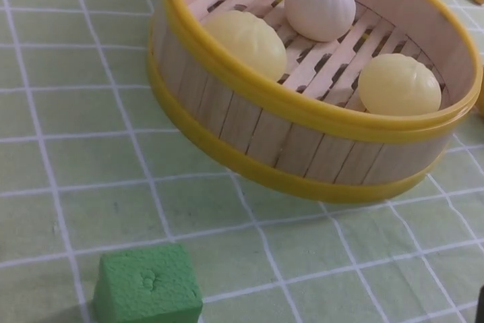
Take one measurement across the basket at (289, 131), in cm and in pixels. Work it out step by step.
True size: about 18.7 cm
Edges: (159, 1), (451, 129)
Apparent size = sqrt((451 - 159)^2 + (129 - 1)^2) = 319 px
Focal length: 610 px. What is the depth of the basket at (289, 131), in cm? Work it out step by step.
Depth = focal length * true size / apparent size = 610 * 18.7 / 319 = 35.8 cm
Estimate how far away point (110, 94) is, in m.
0.37
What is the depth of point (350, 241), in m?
0.35
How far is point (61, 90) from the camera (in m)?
0.35
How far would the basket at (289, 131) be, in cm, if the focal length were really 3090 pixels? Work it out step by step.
Depth = focal length * true size / apparent size = 3090 * 18.7 / 319 = 181.1 cm
